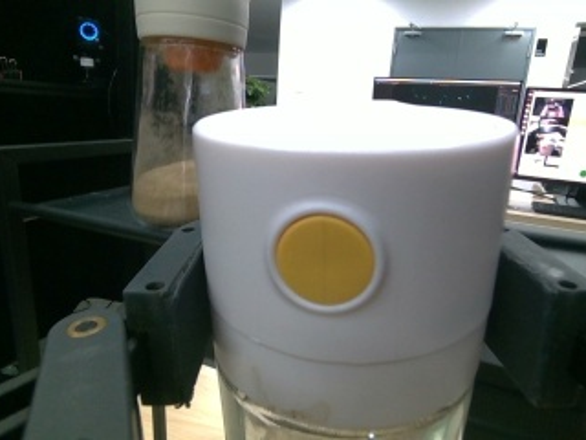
the point at x=575, y=136 compared to the yellow round button at x=326, y=259, nearer - the yellow round button at x=326, y=259
3D dist the yellow round button at x=326, y=259 to the point at x=526, y=211 - 1.55 m
3D dist the point at x=105, y=175 to the point at x=275, y=312 - 1.69 m
the point at x=282, y=338 distance from viewpoint - 0.07 m
measured depth of the point at x=304, y=33 - 3.77 m
closer: the point at x=275, y=312 or the point at x=105, y=175 - the point at x=275, y=312
the point at x=526, y=211 vs the point at x=370, y=65 nearer camera - the point at x=526, y=211
